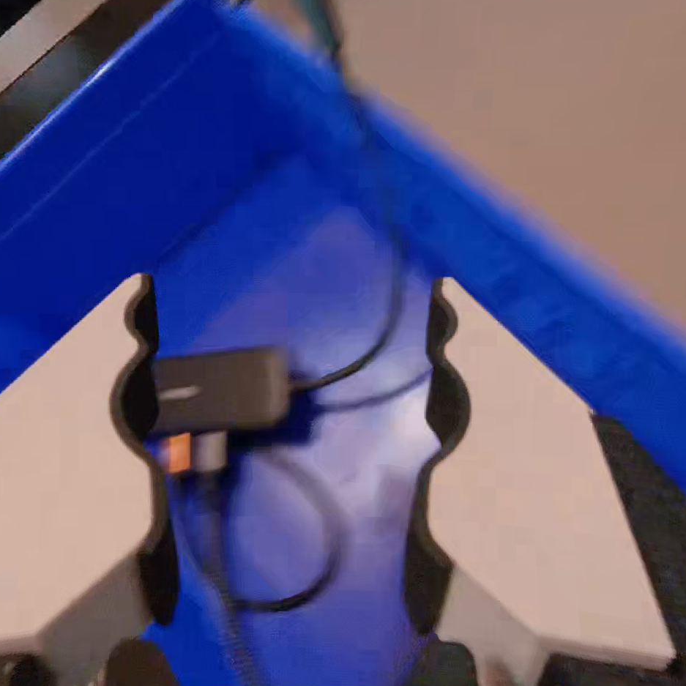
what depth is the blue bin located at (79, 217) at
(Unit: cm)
30.0 cm, roughly.
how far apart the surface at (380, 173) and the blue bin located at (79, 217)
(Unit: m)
roughly 0.163 m
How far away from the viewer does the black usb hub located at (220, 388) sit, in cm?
I'd estimate 27.4 cm.
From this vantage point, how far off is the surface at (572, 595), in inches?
Looks like 2.7 in.
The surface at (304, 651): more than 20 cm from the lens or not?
Yes
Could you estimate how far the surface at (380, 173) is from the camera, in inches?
It's about 9.7 in away.
